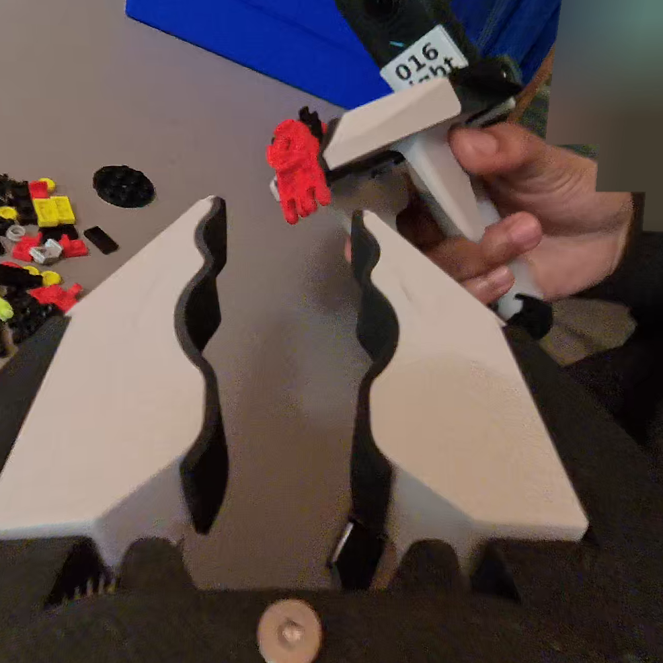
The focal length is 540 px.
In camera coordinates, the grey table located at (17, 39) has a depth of 12.7 in.
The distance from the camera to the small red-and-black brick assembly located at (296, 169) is 6.1 in.
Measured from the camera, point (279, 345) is 10.4 in away.
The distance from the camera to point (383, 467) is 2.9 in.
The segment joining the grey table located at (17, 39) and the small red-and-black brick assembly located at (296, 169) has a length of 11.7 in.
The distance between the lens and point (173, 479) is 2.8 in.
